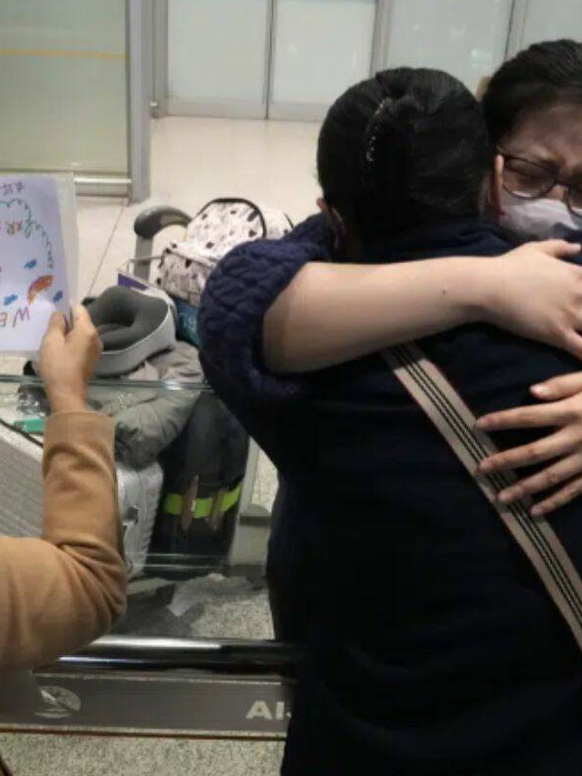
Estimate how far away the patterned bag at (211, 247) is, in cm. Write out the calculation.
Opposite edges: (170, 296), (278, 209)
True span ~ 29.9 cm
Apparent span = sqrt((278 - 170)**2 + (296 - 209)**2) = 139 px
Focal length ~ 880 px
Distance from the camera = focal length * true span / apparent span = 880 * 29.9 / 139 = 189.3 cm
